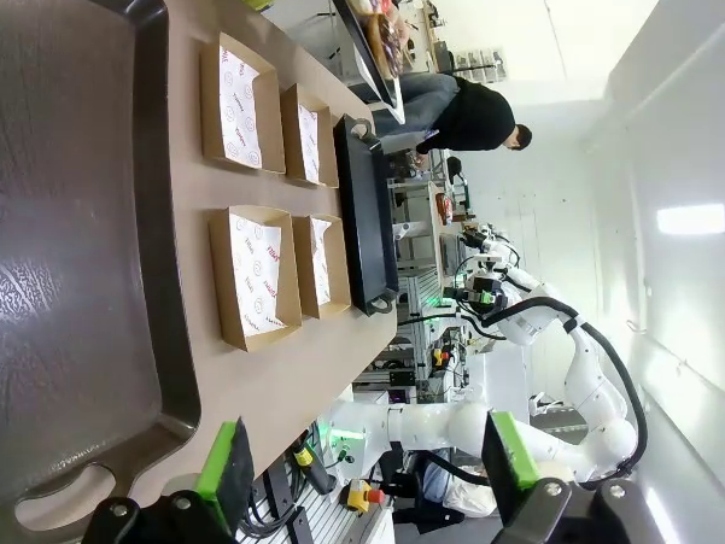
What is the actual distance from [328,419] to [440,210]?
2.089m

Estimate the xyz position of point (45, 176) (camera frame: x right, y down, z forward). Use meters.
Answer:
(-0.210, -0.065, 0.231)

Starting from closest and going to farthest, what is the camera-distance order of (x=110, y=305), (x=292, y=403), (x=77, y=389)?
(x=77, y=389) < (x=110, y=305) < (x=292, y=403)

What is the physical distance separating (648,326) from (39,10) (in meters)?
4.457

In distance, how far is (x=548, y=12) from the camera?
3.717 meters

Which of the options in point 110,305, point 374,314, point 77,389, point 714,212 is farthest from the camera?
point 714,212

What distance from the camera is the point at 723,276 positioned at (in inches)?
87.88

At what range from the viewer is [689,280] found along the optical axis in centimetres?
272.3

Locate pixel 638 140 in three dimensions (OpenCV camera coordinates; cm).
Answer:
(257.6, -124.2, 338.5)

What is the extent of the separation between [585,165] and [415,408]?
4.478 metres

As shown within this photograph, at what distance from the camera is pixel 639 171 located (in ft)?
11.414

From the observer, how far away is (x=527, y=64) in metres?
4.309

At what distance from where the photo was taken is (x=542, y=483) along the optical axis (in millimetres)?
89

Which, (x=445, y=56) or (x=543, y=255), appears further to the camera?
(x=543, y=255)

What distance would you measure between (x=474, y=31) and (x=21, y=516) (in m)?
5.292

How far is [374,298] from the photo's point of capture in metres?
0.904

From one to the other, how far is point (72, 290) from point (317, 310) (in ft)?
1.232

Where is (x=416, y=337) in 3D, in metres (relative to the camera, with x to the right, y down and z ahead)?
(0.310, 0.371, 2.464)

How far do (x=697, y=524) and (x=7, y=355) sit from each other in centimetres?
382.2

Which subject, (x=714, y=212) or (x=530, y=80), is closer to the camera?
(x=714, y=212)

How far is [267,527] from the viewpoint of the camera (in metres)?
0.670

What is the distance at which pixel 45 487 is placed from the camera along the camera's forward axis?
0.198 metres

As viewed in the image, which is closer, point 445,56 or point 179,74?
point 179,74
